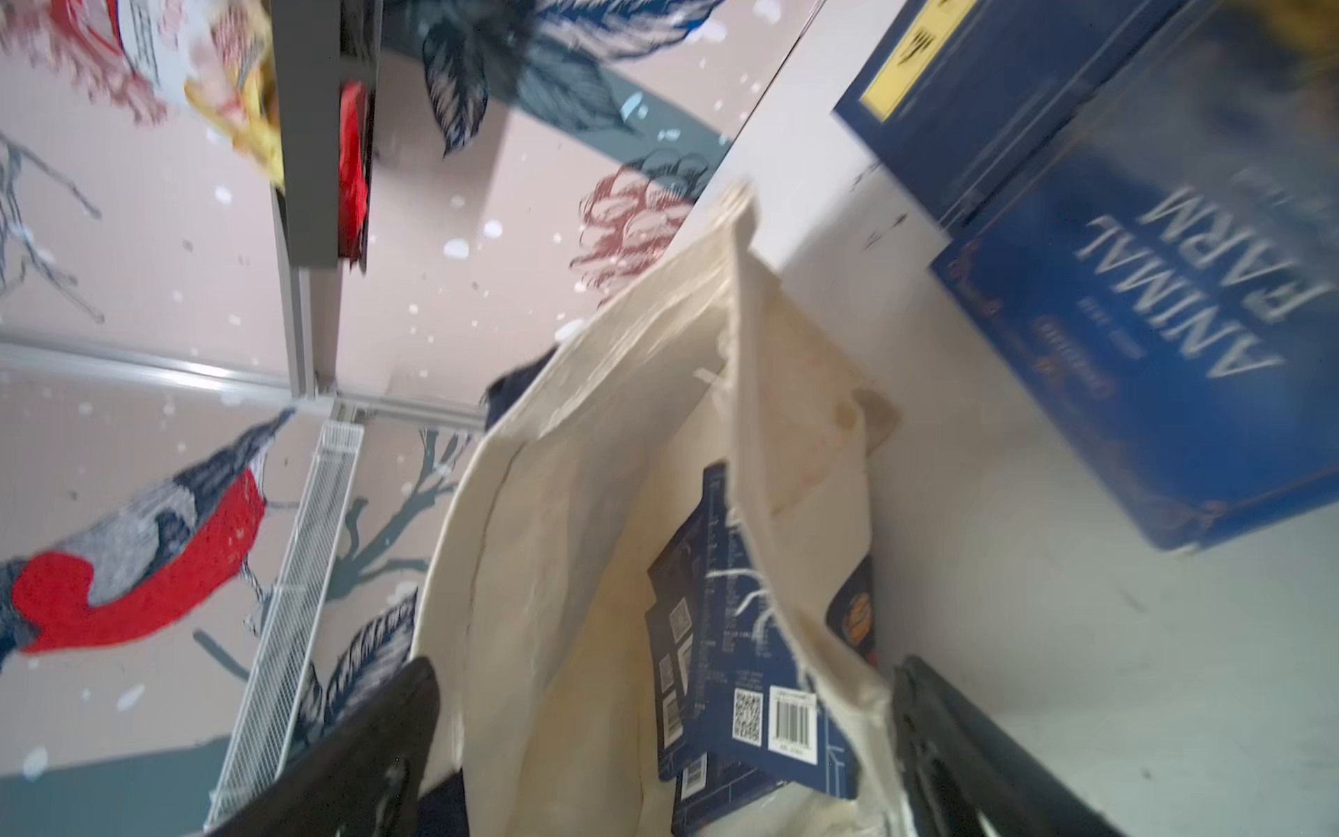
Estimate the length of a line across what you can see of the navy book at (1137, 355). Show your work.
Physical span ≈ 16.3 cm
Opposite edges: (1137, 56), (1137, 522)
Span in the image = 522 − 56 = 466 px
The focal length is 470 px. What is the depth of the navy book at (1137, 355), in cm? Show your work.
Distance from the camera = focal length × physical span / span in the image = 470 × 16.3 / 466 = 16.4 cm
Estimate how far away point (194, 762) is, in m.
0.557
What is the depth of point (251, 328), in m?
0.692
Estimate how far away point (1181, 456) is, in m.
0.155
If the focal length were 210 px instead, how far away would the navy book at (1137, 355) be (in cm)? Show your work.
Distance from the camera = focal length × physical span / span in the image = 210 × 16.3 / 466 = 7.3 cm
